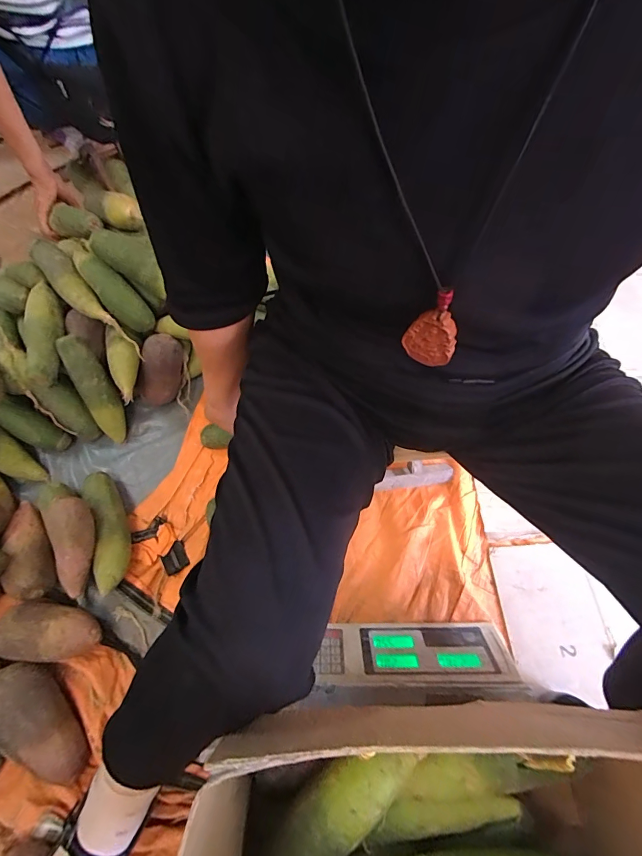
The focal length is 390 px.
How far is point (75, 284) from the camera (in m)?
0.665
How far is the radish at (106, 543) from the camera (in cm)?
62.3
